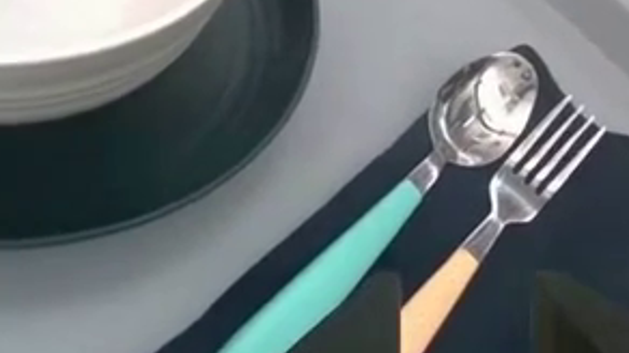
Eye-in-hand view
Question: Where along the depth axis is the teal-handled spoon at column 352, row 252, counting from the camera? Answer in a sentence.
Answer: The camera is 236 mm from the teal-handled spoon at column 352, row 252.

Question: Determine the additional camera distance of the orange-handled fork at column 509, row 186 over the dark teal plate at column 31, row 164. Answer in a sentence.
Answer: It's 50 mm deeper.

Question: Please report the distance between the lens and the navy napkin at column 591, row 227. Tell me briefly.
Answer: 271 mm from the camera.

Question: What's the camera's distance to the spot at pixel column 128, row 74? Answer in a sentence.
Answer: That's 197 mm.

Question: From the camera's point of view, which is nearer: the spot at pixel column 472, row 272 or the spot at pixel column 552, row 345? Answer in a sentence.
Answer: That's the spot at pixel column 552, row 345.

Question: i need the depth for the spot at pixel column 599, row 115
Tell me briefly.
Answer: Somewhere near 318 mm.

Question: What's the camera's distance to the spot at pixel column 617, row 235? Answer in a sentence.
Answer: The depth is 271 mm.

